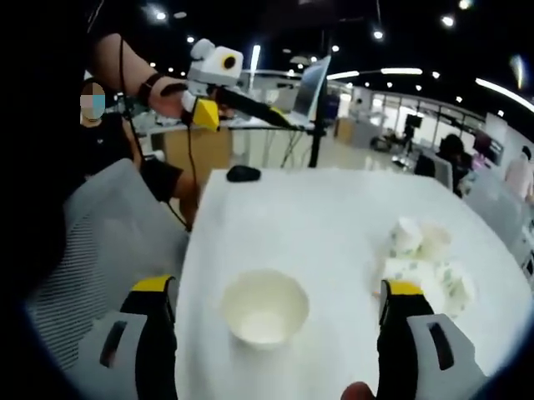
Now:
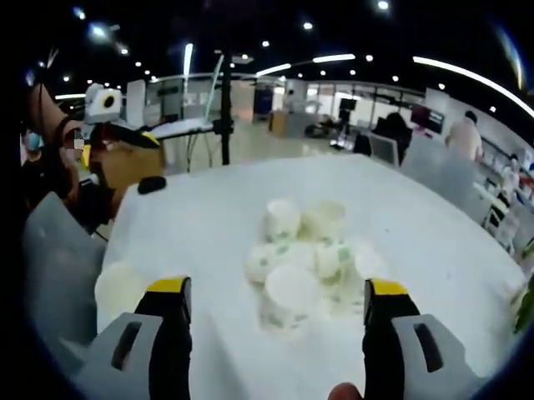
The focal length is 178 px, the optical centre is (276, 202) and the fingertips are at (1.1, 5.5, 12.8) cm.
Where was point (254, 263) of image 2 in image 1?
[391, 276]
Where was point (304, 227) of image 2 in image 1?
[420, 246]
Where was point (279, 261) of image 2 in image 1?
[413, 276]
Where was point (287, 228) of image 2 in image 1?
[412, 246]
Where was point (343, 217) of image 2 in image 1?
[449, 243]
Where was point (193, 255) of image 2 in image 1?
[305, 258]
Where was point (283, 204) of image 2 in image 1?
[409, 222]
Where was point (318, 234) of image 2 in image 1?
[431, 255]
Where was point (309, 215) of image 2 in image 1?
[428, 236]
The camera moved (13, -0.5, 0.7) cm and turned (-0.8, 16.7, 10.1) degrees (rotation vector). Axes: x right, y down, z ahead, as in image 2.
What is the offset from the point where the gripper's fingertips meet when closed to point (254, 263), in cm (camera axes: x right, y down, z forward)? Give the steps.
In image 1: (391, 276)
Lens distortion: too large to triangulate
Estimated depth ≈ 20.7 cm
Right of the camera ≈ -2.6 cm
Down from the camera ≈ 7.5 cm
From the fingertips = (right, down, depth) − fingertips = (-2.6, 7.5, 20.7) − (1.1, 5.5, 12.8) = (-3.7, 2.0, 7.9) cm
Between the fingers? no
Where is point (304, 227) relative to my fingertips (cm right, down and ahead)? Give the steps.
In image 1: (420, 246)
Lens distortion: too large to triangulate
Estimated depth ≈ 25.2 cm
Right of the camera = (x − centre x) × depth ÷ focal length = (304 − 276) × 25.2 ÷ 178 = 4.0 cm
Down from the camera = (y − centre y) × depth ÷ focal length = (227 − 202) × 25.2 ÷ 178 = 3.5 cm
From the fingertips = (right, down, depth) − fingertips = (4.0, 3.5, 25.2) − (1.1, 5.5, 12.8) = (2.9, -2.0, 12.4) cm
Between the fingers? no
